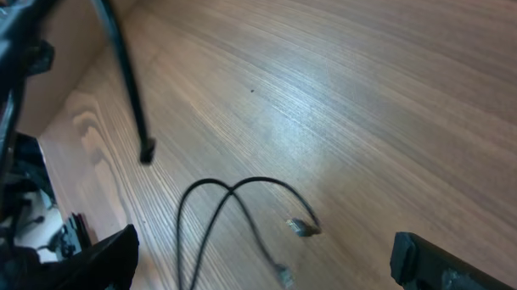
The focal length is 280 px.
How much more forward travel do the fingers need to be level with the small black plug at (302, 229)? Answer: about 0.218 m
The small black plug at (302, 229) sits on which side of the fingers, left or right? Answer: right
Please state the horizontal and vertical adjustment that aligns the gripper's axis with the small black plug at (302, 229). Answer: 0.044 m to the right and 0.187 m down
